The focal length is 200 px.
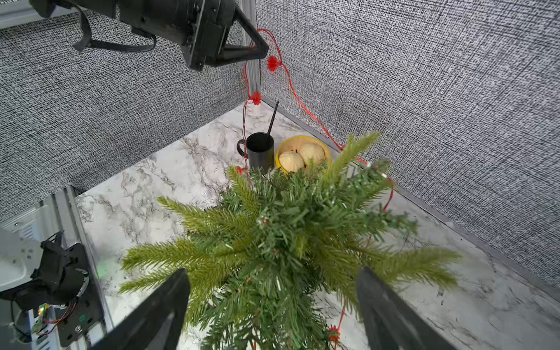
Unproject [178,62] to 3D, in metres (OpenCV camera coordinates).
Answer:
(-0.311, -0.332, 0.647)

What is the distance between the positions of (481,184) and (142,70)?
918mm

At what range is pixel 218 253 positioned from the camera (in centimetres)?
17.7

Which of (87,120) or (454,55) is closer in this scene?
(454,55)

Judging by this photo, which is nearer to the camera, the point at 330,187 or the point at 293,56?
the point at 330,187

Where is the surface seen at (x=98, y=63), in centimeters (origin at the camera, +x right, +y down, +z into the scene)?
(-46.1, -26.2, 51.6)

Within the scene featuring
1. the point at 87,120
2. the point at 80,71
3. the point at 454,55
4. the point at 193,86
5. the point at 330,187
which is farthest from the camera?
the point at 193,86

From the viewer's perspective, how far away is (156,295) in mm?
75

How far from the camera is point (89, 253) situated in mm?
492

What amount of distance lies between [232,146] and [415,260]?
636 millimetres

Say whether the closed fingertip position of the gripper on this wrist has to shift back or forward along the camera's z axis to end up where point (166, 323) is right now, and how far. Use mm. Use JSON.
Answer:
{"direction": "back", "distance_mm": 21}

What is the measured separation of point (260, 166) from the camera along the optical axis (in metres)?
0.60

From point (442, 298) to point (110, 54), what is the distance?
975 millimetres

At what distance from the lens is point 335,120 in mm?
655

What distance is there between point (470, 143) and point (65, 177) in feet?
3.55

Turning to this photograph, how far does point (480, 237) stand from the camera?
0.48 m

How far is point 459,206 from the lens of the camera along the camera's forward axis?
0.48 m

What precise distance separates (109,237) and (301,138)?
59.9 centimetres

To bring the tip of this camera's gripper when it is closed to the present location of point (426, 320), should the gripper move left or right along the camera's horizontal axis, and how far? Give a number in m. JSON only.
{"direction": "right", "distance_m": 0.314}

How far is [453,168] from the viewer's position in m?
0.45

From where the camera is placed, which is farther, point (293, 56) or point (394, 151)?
point (293, 56)

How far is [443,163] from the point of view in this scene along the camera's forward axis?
0.46 meters

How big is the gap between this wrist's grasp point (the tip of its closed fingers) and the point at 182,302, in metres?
0.04

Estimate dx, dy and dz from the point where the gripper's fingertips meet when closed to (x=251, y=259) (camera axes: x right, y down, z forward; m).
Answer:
(-0.020, 0.024, 0.080)

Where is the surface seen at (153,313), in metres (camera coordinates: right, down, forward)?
(-0.042, 0.047, 0.068)

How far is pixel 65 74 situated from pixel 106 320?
0.55m

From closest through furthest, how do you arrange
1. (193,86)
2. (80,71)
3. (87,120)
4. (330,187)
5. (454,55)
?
(330,187) → (454,55) → (80,71) → (87,120) → (193,86)
